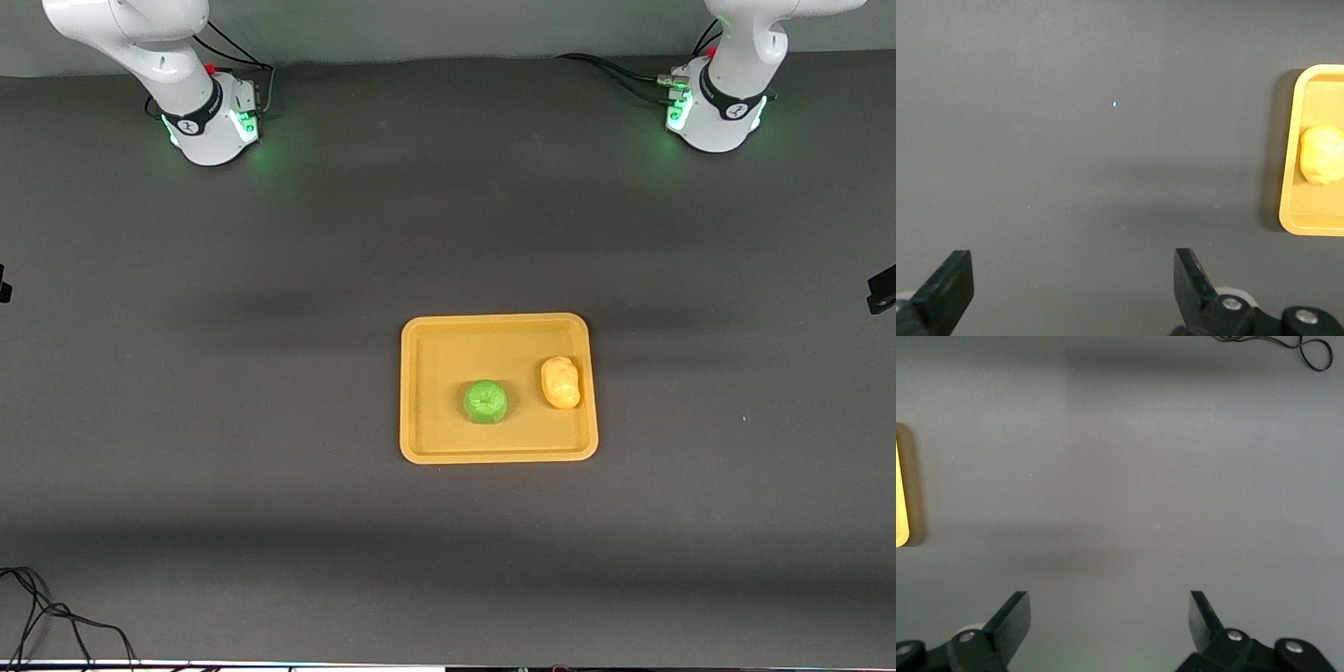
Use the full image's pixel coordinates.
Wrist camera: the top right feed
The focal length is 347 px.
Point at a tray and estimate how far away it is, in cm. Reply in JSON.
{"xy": [1334, 222], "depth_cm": 55.3}
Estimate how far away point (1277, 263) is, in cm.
58.2
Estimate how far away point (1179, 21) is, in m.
0.518
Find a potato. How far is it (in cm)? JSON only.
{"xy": [1324, 153], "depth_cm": 49.2}
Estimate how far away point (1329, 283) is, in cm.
58.6
